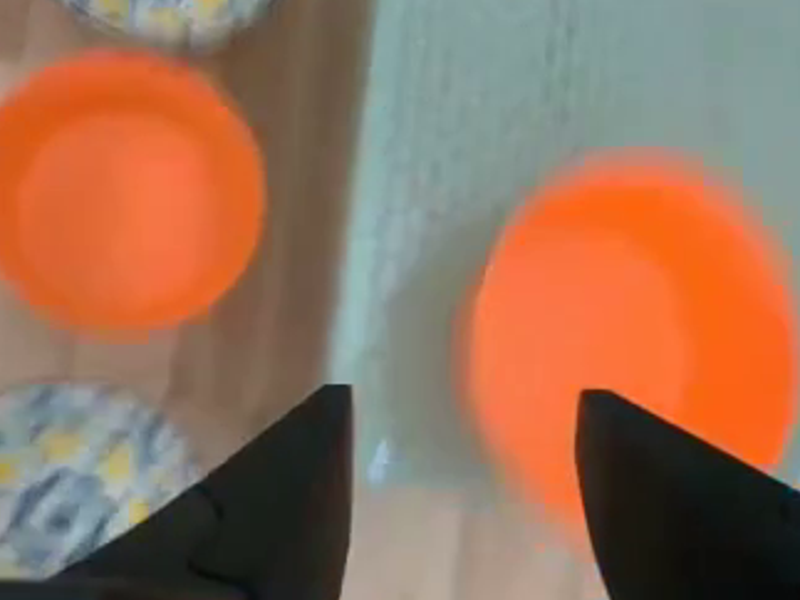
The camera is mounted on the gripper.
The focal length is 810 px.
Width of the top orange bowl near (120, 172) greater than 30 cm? no
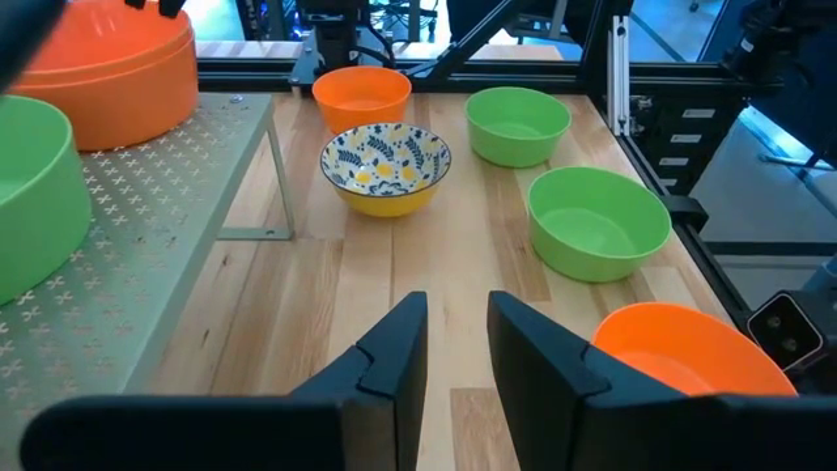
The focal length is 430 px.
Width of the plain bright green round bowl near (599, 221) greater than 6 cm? yes
